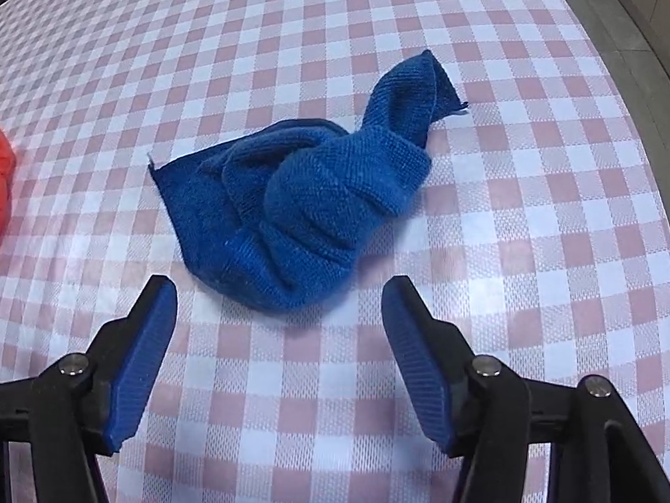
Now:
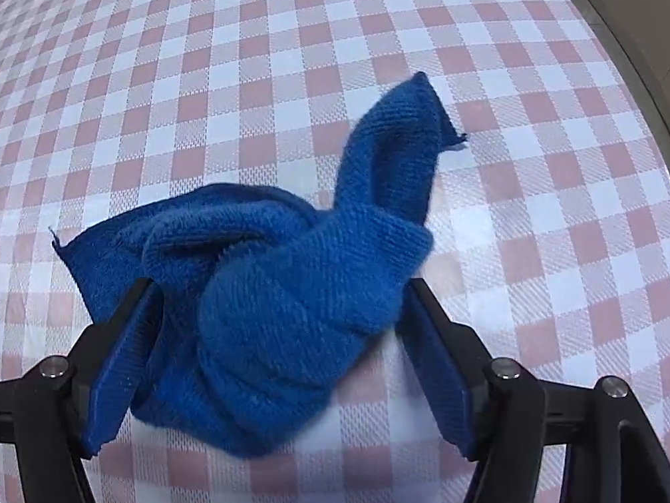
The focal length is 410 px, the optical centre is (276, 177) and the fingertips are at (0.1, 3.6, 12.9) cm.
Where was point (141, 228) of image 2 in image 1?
[221, 156]
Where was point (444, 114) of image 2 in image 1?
[450, 85]
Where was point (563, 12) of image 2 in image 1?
[562, 18]
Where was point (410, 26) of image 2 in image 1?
[434, 26]
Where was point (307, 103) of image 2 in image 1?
[352, 78]
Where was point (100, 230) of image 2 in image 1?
[187, 161]
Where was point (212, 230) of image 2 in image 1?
[278, 141]
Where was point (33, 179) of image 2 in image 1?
[128, 128]
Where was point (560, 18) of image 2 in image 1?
[559, 23]
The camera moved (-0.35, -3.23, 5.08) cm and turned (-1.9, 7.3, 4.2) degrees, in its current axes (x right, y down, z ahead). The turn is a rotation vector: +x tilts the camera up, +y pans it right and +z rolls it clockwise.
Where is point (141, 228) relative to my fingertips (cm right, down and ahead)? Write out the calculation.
Same point in image 1: (221, 156)
Lens distortion: small
With the camera's turn undone = (221, 156) rotated by (1.9, -7.3, -4.2) degrees = (165, 148)
Parallax in y = 148 - 228 = -80 px
Pixels from centre = 148 - 177 = -29 px
Depth = (focal length · move down - pixels from centre · move ahead) / parallax = (410 · (-3.23) - (-29) · 5.08) / (-80) = (-1324.3 - (-147.32)) / (-80) = -1176.98 / (-80) = 14.7 cm
Right of the camera ≈ -5.0 cm
Down from the camera ≈ 1.9 cm
From the fingertips = (right, down, depth) - fingertips = (-5.0, 1.9, 14.7) - (0.1, 3.6, 12.9) = (-5.1, -1.7, 1.8) cm
Between the fingers? no
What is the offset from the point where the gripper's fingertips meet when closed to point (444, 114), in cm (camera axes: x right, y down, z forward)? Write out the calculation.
Same point in image 1: (450, 85)
Lens distortion: too large to triangulate
Depth ≈ 13.7 cm
Right of the camera ≈ 6.0 cm
Down from the camera ≈ -2.3 cm
From the fingertips = (right, down, depth) - fingertips = (6.0, -2.3, 13.7) - (0.1, 3.6, 12.9) = (5.9, -5.9, 0.8) cm
Between the fingers? no
